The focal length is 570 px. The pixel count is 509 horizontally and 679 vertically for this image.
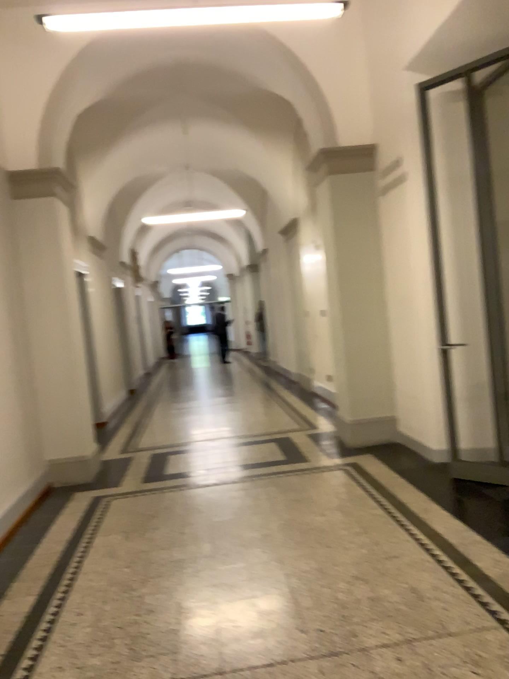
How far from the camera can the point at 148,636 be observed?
2674 millimetres

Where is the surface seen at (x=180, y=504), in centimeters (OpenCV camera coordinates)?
(-61, 134, 460)

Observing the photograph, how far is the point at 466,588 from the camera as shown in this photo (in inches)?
111

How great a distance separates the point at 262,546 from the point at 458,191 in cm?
319

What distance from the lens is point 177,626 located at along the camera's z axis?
274cm

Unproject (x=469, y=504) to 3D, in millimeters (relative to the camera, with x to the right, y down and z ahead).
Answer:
(1471, 1145, 3936)

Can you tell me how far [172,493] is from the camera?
16.0 feet

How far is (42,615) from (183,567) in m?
0.80

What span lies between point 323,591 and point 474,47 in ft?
12.2

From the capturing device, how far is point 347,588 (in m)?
2.93

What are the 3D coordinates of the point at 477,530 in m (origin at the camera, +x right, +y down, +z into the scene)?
(1.36, 1.18, 3.50)

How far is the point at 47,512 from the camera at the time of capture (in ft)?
15.2

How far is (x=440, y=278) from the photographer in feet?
14.9

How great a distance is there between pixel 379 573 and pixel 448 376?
204cm

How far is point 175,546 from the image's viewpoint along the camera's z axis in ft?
12.2

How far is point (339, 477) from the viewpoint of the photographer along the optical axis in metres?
4.88
